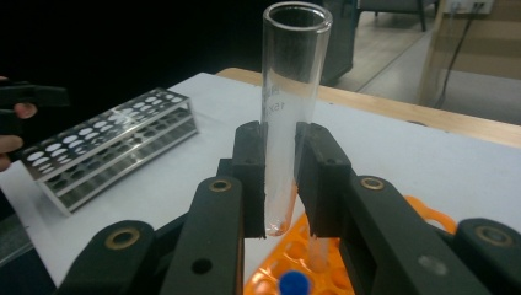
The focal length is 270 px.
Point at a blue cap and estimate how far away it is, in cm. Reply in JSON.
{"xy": [294, 283], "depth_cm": 13.4}
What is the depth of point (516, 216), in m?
0.29
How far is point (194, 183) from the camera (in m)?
0.39
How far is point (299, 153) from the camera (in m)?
0.09
